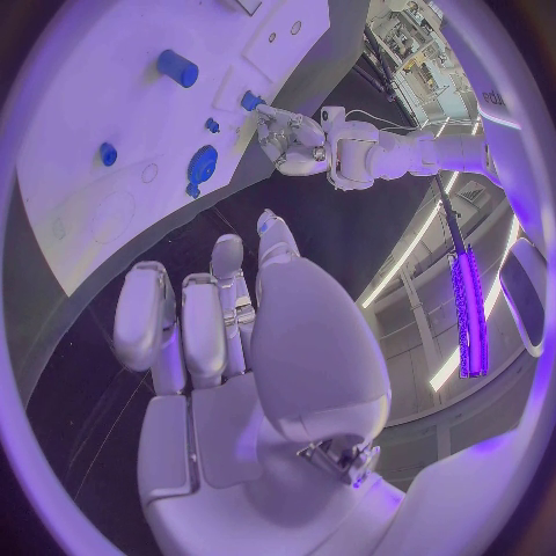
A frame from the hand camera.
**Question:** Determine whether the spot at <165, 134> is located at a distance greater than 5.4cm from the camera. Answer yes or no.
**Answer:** Yes.

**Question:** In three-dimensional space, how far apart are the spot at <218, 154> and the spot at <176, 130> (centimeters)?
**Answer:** 12.9cm.

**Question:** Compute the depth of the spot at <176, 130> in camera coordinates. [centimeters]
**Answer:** 13.2cm.

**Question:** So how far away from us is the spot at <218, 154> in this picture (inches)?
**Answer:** 9.9in.

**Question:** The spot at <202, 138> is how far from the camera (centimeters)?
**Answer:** 18.2cm.

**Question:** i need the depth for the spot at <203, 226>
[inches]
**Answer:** 28.6in.

